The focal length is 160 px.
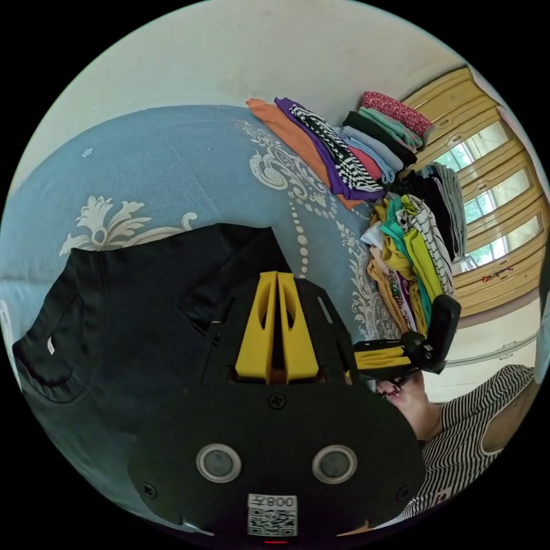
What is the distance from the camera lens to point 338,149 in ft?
1.193

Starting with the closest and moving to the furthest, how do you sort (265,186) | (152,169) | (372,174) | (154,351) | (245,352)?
(245,352)
(154,351)
(152,169)
(265,186)
(372,174)

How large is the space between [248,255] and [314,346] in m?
0.179

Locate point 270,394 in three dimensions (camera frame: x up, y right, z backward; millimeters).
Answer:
(-41, -2, -49)

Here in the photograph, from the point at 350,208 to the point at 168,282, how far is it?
1.696ft

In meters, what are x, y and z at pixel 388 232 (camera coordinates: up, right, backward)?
(0.129, 0.311, -0.374)

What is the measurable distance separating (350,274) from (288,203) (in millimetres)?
215

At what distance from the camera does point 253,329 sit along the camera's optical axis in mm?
78

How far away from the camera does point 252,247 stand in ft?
0.762

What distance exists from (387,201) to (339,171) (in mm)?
255

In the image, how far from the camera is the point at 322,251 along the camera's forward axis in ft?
1.086

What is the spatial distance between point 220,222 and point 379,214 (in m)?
0.550

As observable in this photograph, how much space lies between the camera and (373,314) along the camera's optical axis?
1.202 feet

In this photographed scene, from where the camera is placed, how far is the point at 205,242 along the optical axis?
20.0 cm

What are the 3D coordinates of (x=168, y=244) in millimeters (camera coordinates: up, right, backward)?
(45, -138, -176)

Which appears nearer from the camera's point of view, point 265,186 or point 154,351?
point 154,351

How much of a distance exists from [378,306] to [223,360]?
1.470ft

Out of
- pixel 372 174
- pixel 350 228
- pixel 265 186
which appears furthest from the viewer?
pixel 372 174

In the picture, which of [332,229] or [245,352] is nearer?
[245,352]

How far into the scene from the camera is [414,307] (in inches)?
14.86

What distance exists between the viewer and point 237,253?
0.219 metres

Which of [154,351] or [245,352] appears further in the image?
[154,351]

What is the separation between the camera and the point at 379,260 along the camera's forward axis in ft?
1.281
